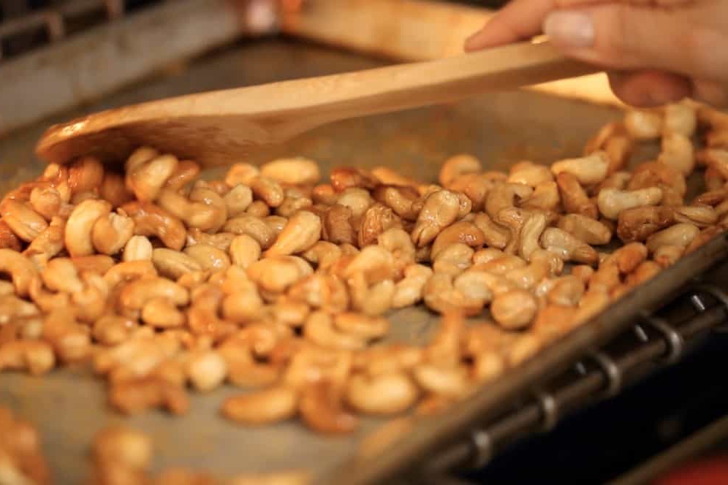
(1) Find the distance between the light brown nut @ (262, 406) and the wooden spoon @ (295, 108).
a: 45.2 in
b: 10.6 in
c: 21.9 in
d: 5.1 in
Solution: d: 5.1 in
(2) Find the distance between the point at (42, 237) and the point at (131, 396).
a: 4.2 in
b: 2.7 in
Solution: a: 4.2 in
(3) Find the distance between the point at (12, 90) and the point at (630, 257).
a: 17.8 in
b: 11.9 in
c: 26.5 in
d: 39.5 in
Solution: b: 11.9 in
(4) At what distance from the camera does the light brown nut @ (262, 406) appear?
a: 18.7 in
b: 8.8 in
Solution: a: 18.7 in
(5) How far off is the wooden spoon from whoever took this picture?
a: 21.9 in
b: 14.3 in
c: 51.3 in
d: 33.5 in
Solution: a: 21.9 in
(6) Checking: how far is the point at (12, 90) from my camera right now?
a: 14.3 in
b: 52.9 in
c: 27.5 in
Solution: c: 27.5 in
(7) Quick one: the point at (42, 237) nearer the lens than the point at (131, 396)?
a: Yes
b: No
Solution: b: No
